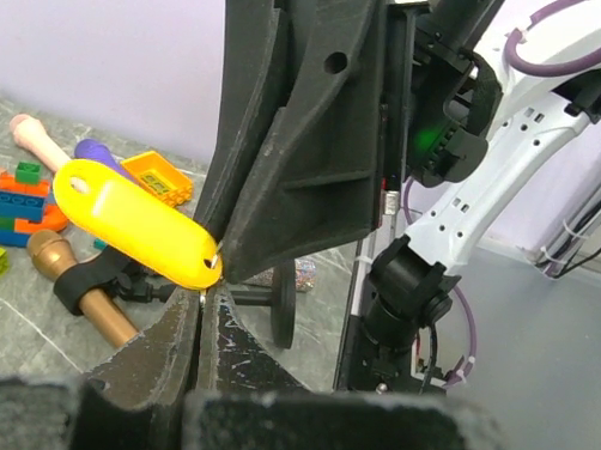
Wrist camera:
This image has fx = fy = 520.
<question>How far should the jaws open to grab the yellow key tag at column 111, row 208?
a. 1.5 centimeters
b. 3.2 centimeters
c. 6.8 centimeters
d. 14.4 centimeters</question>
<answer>a</answer>
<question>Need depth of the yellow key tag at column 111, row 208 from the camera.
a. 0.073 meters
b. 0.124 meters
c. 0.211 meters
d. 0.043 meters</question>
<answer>b</answer>
